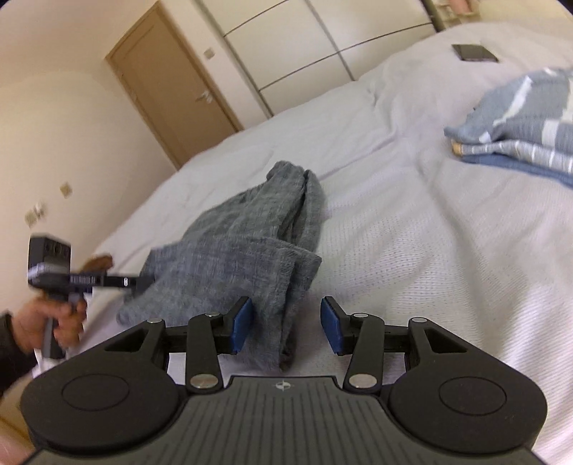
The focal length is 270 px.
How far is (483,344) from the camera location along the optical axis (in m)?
0.094

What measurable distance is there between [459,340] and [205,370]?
79mm

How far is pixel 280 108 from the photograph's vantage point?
2.136 meters

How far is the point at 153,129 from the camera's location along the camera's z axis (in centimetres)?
231.9

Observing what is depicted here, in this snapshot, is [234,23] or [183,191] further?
[234,23]

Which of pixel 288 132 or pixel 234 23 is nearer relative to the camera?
pixel 288 132

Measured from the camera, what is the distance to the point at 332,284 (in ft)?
0.578

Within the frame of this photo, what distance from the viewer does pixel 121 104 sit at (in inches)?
81.92

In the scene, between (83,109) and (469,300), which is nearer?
(469,300)

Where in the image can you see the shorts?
[233,250]

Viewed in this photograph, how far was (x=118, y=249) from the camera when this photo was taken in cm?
69.9

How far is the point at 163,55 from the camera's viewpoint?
1.797 metres

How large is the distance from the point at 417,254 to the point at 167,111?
2.707 metres

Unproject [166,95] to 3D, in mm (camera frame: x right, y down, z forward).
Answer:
(-1155, -1437, 2059)

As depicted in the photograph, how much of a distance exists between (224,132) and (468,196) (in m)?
2.399

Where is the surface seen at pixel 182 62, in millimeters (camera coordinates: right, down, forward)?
(-945, -1649, 1839)

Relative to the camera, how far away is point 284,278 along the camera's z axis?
0.129 meters

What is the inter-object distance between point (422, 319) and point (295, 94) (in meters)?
2.354
